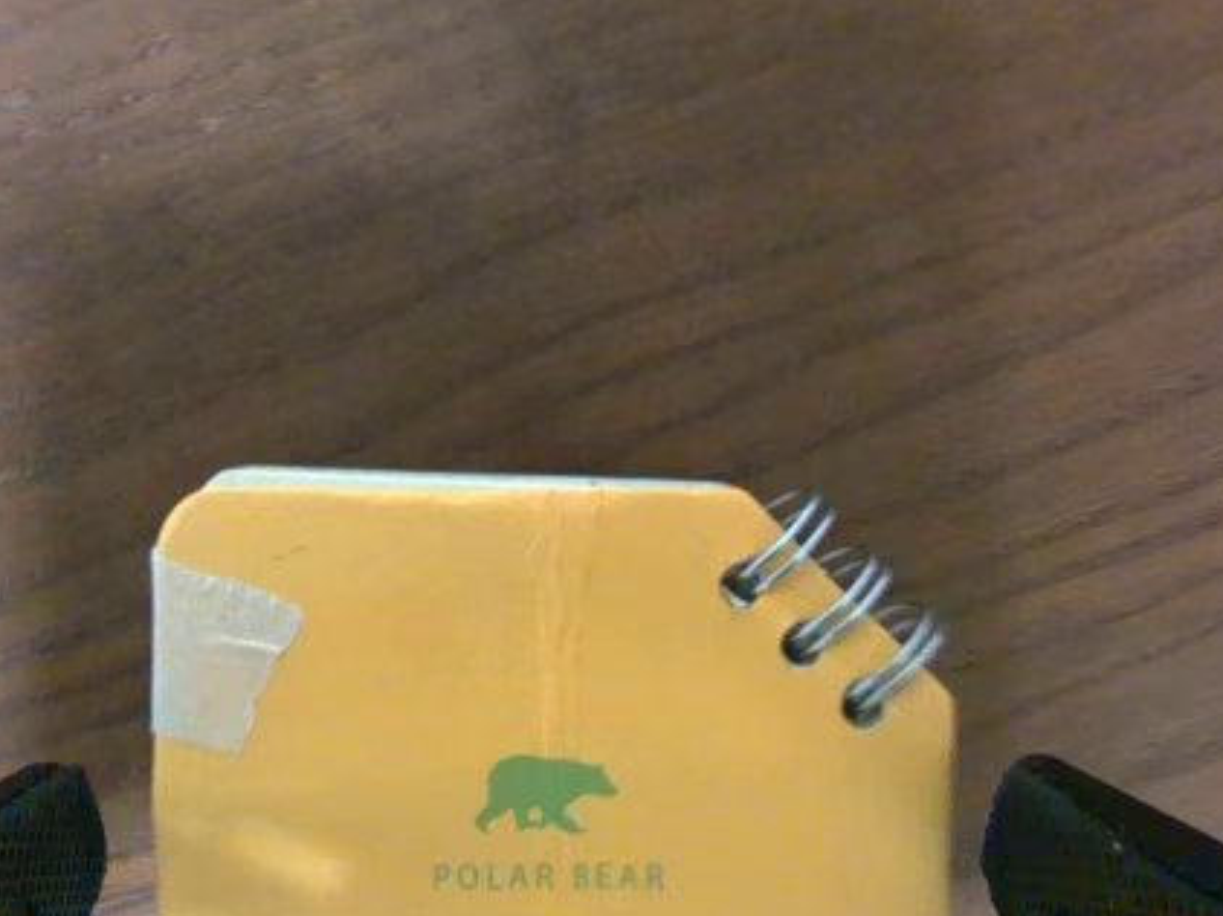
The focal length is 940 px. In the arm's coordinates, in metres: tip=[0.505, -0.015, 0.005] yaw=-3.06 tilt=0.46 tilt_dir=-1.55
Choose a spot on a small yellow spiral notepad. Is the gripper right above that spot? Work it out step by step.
Small yellow spiral notepad: at (528, 801)
Going straight down, the gripper lands at: (534, 837)
Offset right in the image ≈ -0.001 m
Offset up in the image ≈ 0.004 m
Image right, in the arm's axes = (cos(yaw), sin(yaw)) = (cos(-3.06), sin(-3.06)) = (-0.997, -0.082)
Image up, in the arm's axes = (-sin(yaw), cos(yaw)) = (0.082, -0.997)
Move = offset right × image right + offset up × image up = -0.001 × (-0.997, -0.082) + 0.004 × (0.082, -0.997) = (0.001, -0.004) m
New position = tip + move = (0.505, -0.015) + (0.001, -0.004) = (0.506, -0.019) m
Distance to move = √(0.001² + (-0.004)²) = 0.004 m
Lined up (within 0.02 m)? 0.004 < 0.02, so yes
